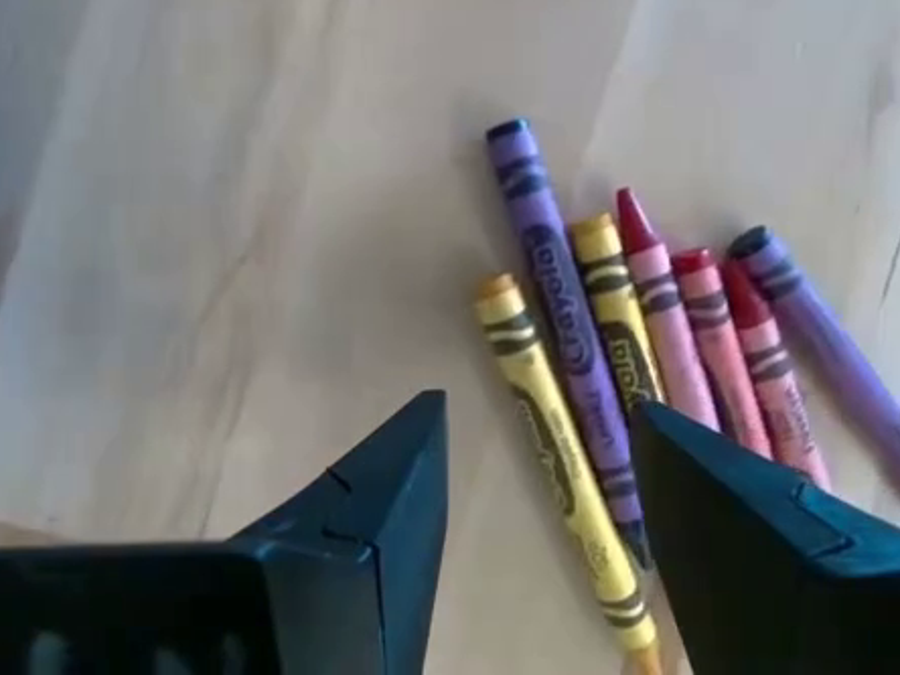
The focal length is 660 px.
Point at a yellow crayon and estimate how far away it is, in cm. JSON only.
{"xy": [503, 309], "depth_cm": 12.3}
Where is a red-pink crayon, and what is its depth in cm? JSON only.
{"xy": [769, 361], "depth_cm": 13.3}
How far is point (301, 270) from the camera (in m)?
0.12
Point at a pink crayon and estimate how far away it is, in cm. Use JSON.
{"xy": [647, 250], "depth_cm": 12.8}
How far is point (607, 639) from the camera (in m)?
0.14
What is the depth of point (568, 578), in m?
0.13
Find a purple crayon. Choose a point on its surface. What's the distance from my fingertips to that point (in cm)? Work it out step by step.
Where the fingertips would meet: at (557, 423), depth ~ 10.9 cm
Purple crayon: at (511, 140), depth ~ 12.1 cm
Forward = object depth - fingertip depth = 12.1 - 10.9 = 1.2 cm
Right of the fingertips ~ -0.7 cm
Down from the fingertips ~ -5.0 cm
Straight-line distance = sqrt(forward**2 + right**2 + down**2) = sqrt(1.2**2 + (-0.7)**2 + (-5.0)**2) = 5.2 cm
